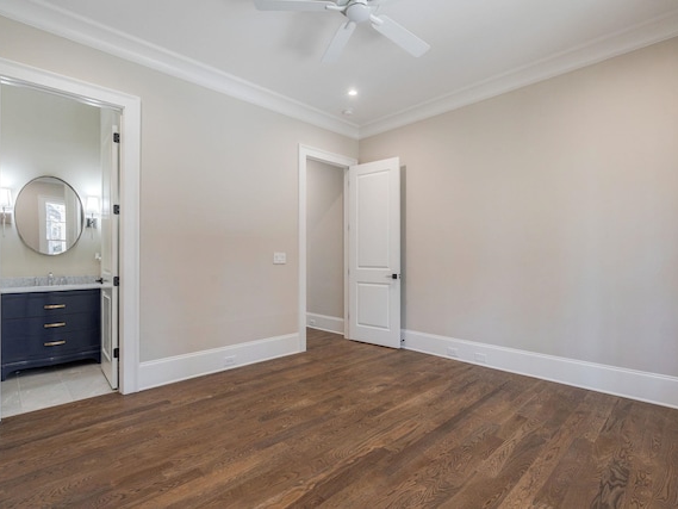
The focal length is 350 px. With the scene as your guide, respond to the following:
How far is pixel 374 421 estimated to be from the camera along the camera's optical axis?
99.0 inches

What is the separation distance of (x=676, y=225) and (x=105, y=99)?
4784mm

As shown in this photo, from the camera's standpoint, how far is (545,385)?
316 cm

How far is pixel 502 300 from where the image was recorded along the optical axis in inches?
144

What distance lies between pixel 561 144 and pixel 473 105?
1.10 m

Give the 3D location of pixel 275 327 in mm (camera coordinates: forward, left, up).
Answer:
(4138, 744, -863)

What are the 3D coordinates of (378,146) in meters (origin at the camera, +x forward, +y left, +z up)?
(4.92, -0.57, 1.55)

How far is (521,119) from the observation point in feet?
11.6

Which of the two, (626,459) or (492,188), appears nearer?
(626,459)

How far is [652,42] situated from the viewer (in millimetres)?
2772

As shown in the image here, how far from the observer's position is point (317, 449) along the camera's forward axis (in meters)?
2.15

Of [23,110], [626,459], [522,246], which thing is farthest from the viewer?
[23,110]

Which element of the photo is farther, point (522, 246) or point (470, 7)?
point (522, 246)

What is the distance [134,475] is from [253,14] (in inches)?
126

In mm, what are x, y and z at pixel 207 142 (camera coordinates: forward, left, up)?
(3596, 1339, 1148)

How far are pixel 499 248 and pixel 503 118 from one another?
4.58ft

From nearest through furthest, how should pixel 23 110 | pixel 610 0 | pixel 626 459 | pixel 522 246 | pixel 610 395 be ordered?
pixel 626 459 → pixel 610 0 → pixel 610 395 → pixel 522 246 → pixel 23 110

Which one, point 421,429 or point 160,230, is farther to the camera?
point 160,230

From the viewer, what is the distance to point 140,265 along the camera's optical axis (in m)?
3.16

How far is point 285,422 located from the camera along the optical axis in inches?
99.3

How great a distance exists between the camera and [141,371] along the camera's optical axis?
10.3ft

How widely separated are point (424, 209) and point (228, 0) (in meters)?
2.92

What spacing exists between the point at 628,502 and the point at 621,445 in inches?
24.7
